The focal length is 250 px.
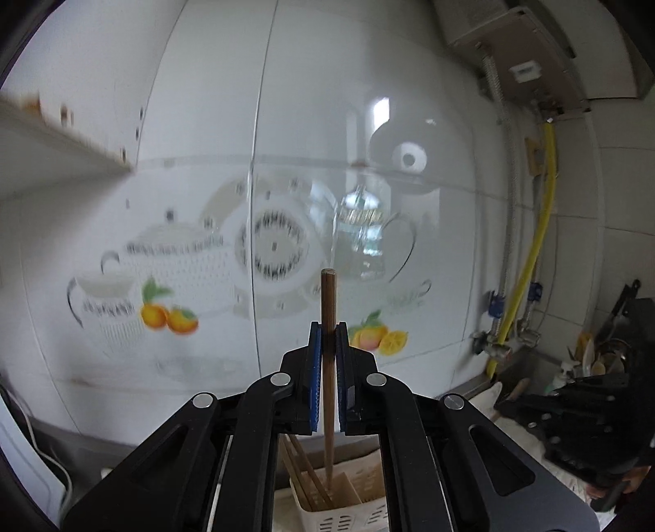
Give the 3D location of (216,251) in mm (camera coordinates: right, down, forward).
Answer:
(-110, -13, 227)

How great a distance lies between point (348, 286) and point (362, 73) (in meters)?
0.27

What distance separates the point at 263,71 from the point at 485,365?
631 mm

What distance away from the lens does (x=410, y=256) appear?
31.0 cm

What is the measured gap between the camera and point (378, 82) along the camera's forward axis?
0.839ft

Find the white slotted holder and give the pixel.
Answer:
(348, 508)

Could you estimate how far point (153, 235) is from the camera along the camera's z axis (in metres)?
0.20

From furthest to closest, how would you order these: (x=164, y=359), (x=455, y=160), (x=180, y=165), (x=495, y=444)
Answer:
(x=455, y=160) > (x=164, y=359) > (x=180, y=165) > (x=495, y=444)

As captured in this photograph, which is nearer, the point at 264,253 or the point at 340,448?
the point at 264,253

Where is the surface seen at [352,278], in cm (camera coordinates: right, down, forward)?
(2.5, 1.5, 28.5)

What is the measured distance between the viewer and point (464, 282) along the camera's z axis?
0.36 metres

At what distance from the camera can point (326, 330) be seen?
0.378ft

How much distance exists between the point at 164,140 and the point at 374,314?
0.31 metres

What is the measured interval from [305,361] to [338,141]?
0.23 m

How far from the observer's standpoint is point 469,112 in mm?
320

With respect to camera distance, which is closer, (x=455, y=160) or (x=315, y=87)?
(x=315, y=87)

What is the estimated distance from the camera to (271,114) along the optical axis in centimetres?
22.2

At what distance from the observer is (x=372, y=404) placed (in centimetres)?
7.2
